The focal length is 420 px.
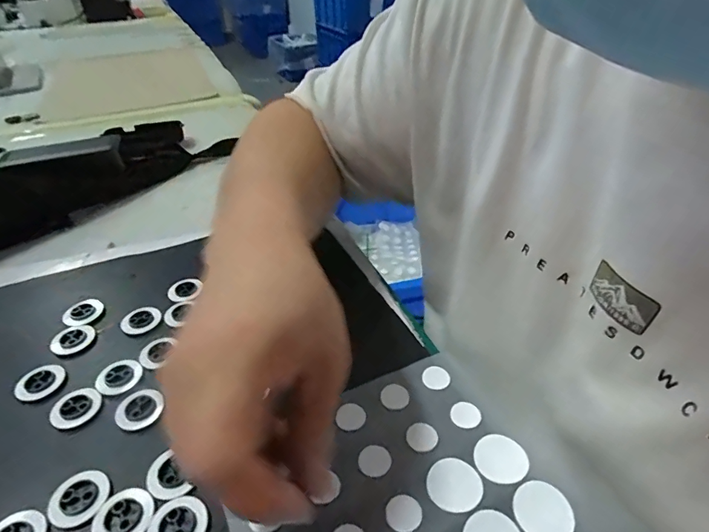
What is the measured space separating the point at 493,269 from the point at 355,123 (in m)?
0.15

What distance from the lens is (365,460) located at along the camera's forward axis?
236mm

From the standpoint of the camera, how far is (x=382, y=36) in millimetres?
307

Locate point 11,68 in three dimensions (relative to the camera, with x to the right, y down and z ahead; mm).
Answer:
(-879, -507, 1088)

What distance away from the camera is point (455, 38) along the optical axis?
0.854 ft

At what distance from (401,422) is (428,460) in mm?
27

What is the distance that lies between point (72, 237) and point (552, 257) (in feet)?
1.46

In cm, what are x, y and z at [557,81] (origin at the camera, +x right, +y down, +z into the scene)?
(10.0, -9.1, 21.0)

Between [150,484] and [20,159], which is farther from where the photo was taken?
[20,159]

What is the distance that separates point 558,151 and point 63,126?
82.2 cm

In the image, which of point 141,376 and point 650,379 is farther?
point 141,376

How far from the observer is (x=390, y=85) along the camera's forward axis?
0.985ft

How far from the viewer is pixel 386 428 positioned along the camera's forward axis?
0.823 feet

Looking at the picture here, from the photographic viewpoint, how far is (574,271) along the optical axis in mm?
229

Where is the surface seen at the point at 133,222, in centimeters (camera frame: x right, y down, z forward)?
(-23.4, -4.6, 45.0)

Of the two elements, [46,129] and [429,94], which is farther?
[46,129]

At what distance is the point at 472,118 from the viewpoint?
26.1cm

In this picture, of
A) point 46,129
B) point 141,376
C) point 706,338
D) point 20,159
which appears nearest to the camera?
point 706,338

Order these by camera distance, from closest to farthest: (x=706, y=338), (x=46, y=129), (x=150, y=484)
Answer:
1. (x=706, y=338)
2. (x=150, y=484)
3. (x=46, y=129)

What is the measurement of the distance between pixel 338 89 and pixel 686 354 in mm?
279

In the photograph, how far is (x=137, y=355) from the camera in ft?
0.98

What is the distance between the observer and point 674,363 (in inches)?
7.23

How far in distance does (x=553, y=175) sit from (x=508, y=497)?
167 mm
